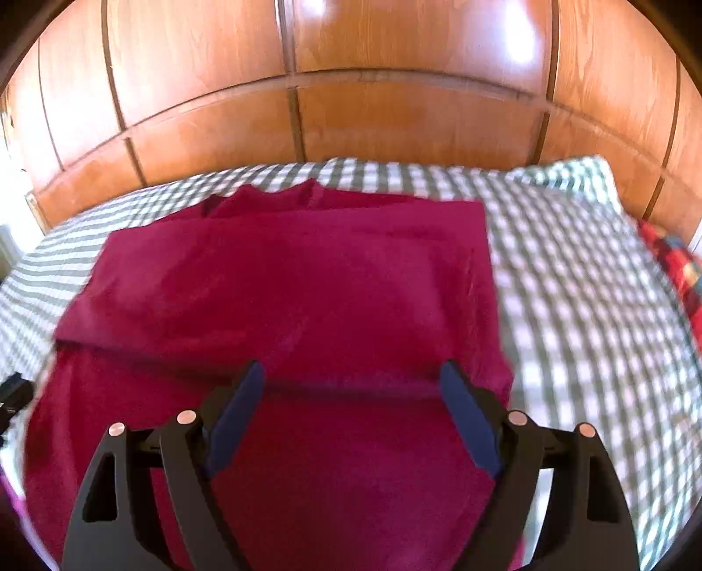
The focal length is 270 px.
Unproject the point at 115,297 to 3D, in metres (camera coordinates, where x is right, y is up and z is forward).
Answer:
(-0.195, -0.001, 0.165)

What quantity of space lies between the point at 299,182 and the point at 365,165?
90 mm

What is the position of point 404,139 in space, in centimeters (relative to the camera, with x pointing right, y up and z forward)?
(8.3, 23.9, 35.9)

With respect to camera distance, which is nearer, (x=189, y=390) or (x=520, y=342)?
(x=189, y=390)

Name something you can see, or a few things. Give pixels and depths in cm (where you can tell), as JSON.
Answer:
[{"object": "garment", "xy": [306, 286], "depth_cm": 16.2}, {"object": "red plaid cloth", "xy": [675, 263]}, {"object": "checked pillow", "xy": [570, 175]}]

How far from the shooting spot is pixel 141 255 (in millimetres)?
195

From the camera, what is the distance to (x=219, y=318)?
0.149 m

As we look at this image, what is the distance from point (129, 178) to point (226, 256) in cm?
54.6

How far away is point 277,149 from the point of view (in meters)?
0.391

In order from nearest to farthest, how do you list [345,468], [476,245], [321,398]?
[345,468] → [321,398] → [476,245]

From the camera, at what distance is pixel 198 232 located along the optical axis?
0.196 m

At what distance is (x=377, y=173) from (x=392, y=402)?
10.82 inches

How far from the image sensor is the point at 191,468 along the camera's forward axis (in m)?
0.050

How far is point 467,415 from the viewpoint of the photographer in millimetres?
84

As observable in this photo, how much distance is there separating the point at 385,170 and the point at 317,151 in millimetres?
140

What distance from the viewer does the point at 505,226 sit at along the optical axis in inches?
9.90

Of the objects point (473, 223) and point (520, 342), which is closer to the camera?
point (520, 342)

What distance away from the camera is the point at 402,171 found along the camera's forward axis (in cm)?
31.9
